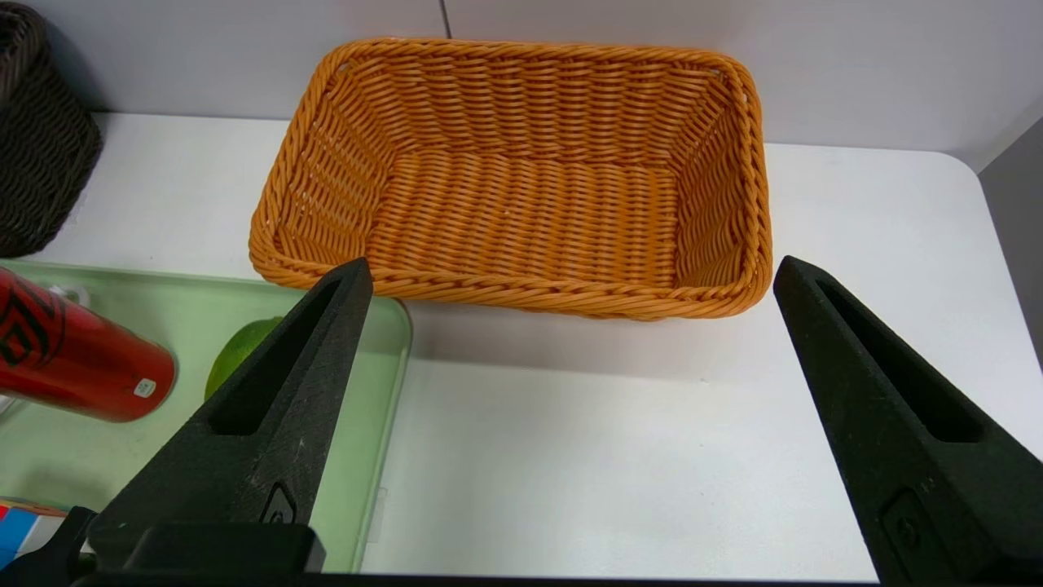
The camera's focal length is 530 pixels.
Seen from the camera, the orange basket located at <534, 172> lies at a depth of 0.412 metres.
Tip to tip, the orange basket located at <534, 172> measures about 0.295 metres.
